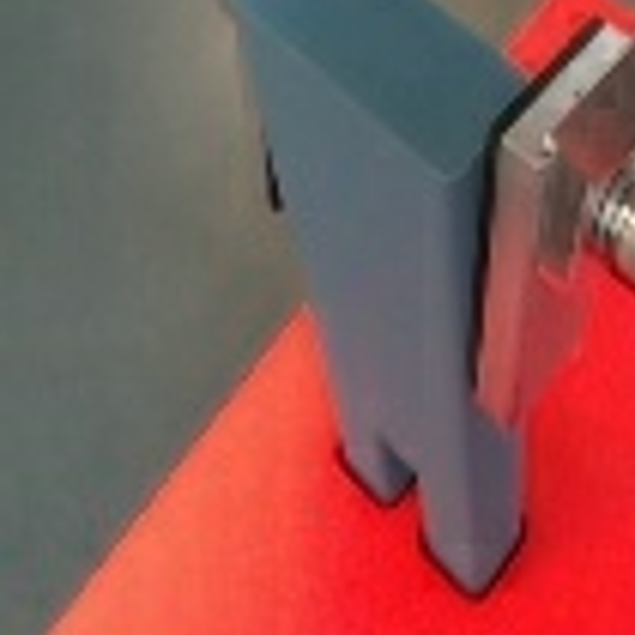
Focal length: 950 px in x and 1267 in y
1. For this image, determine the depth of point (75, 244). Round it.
about 0.30m
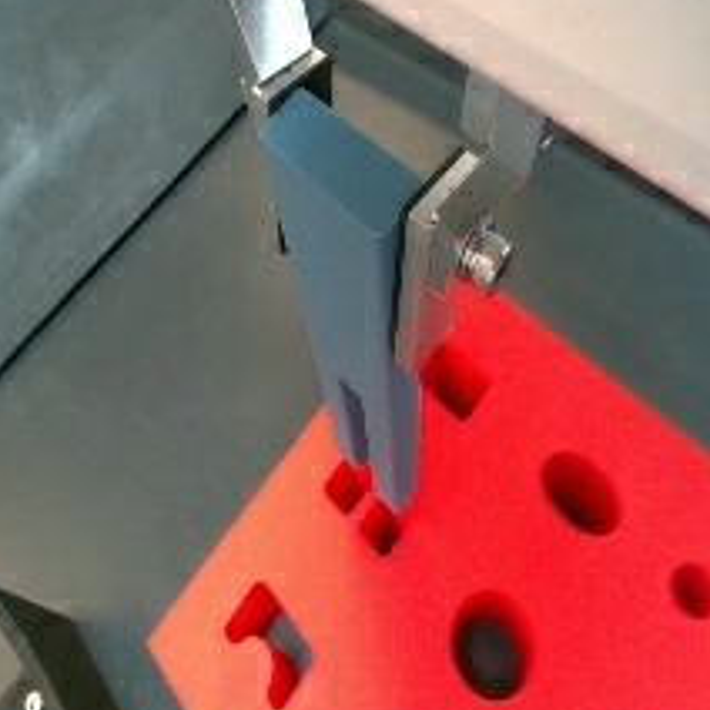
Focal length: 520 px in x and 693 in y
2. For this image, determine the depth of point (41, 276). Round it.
about 0.40m
